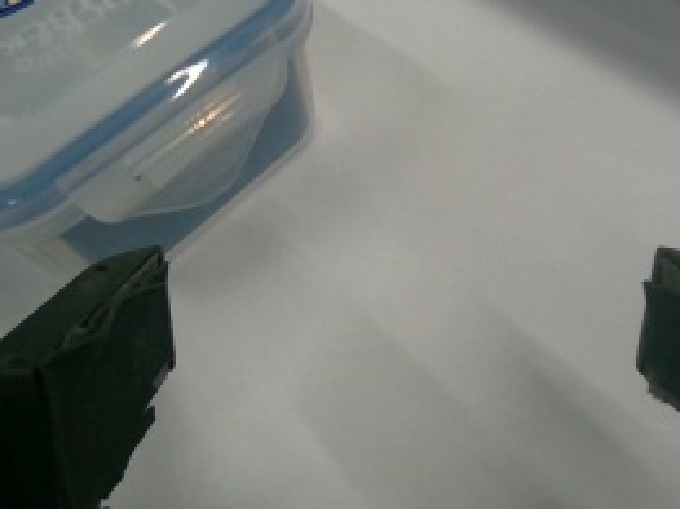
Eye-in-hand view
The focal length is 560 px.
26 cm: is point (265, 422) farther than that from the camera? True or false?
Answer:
false
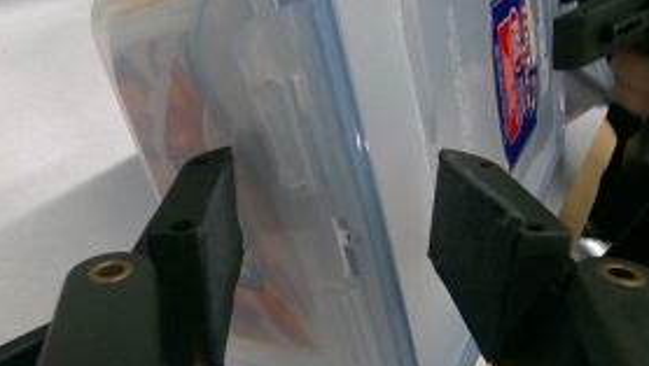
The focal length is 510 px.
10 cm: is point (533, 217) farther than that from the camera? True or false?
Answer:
false
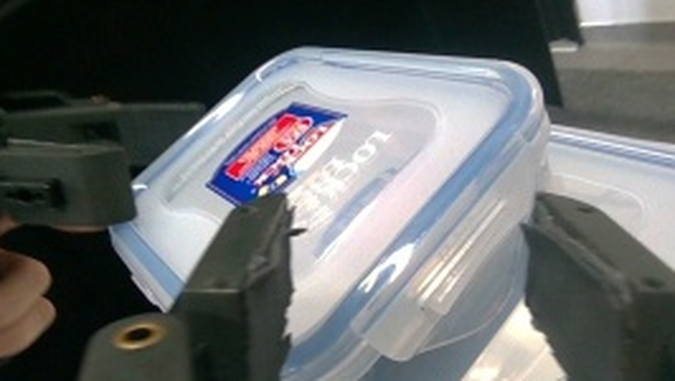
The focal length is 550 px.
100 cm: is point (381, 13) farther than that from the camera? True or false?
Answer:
true
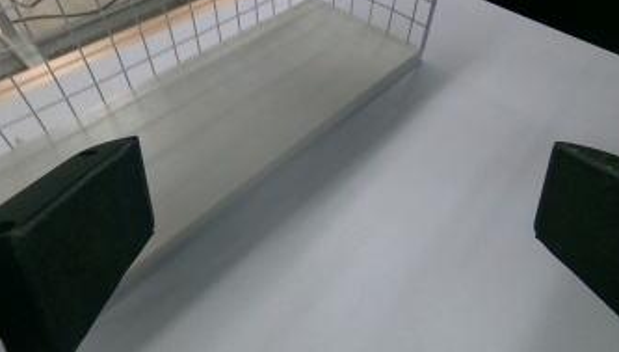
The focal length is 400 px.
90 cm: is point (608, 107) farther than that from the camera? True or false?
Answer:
false
